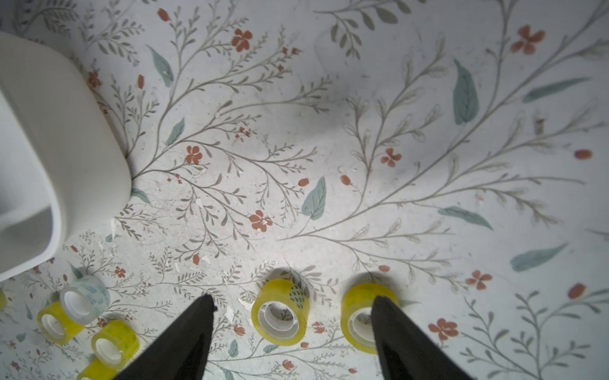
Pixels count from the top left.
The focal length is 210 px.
The off-center distance of the yellow roll located at 115,343 from the gripper centerline is 20.4 cm left.
The fingertips would draw level with the yellow-tinted tape roll located at 278,313 after a forward move of 6.7 cm.
For the fingers to line up with the yellow-tinted tape roll located at 278,313, the hand should shift 1.8 cm left.
The range from the camera to the yellow roll located at 115,343 is 23.9 cm.
From the hand camera's perspective, the yellow-tinted tape roll located at 278,313 is offset from the gripper centerline by 10.1 cm down.
